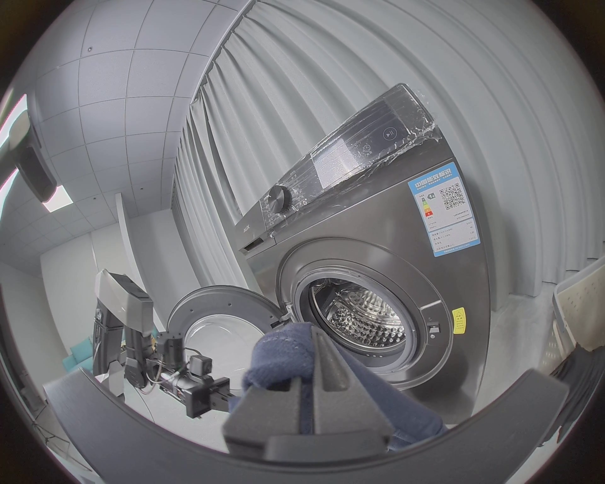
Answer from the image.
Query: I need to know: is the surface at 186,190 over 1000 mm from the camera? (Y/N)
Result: Y.
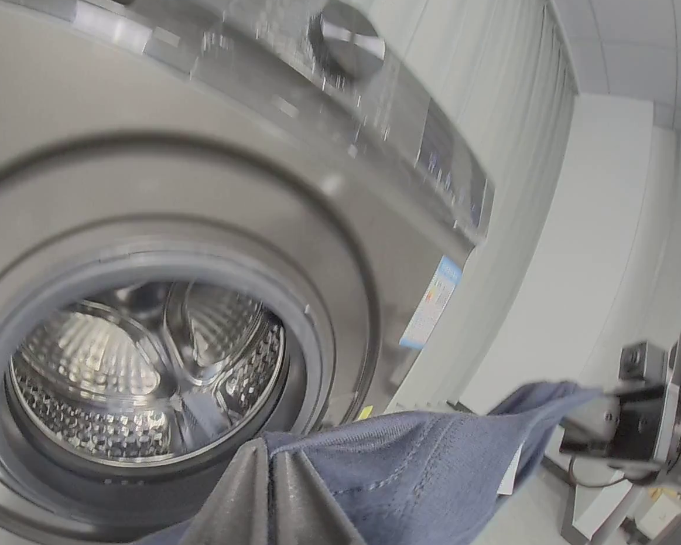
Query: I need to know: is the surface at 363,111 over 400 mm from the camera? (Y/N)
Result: N.
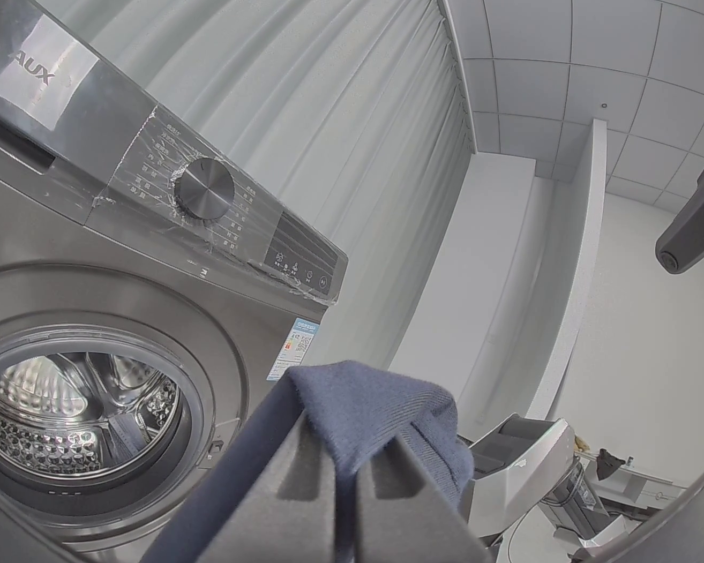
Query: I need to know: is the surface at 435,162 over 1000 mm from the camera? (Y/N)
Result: Y.
